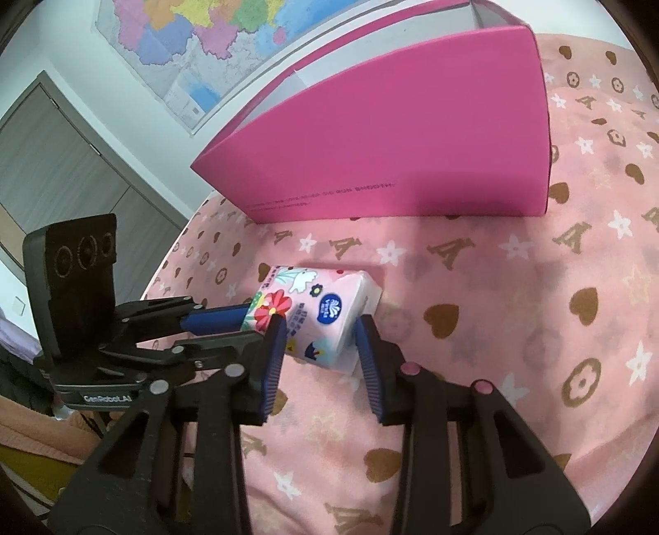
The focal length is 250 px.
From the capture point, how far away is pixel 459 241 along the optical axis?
0.130m

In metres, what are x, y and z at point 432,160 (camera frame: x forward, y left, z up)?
(0.114, -0.058, 0.051)

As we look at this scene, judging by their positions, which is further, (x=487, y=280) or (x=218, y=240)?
(x=218, y=240)

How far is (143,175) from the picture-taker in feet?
3.673

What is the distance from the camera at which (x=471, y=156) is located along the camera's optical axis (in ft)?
0.325

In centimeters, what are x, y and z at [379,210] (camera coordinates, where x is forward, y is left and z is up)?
(17.4, -4.2, 3.4)

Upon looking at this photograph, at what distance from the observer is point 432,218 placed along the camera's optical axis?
152 mm

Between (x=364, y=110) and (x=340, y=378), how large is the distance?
137 mm

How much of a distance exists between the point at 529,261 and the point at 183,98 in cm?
78.3

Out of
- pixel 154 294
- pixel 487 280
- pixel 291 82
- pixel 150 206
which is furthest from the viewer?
pixel 150 206

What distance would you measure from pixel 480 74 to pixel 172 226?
1.543 m

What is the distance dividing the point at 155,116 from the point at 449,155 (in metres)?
0.950

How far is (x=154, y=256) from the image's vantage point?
1.221m

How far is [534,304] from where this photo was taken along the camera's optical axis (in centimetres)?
8.5

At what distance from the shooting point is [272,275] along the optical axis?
16.1 cm

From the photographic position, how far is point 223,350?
0.121 metres

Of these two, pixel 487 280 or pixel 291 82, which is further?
pixel 291 82

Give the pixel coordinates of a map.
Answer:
(214, 45)
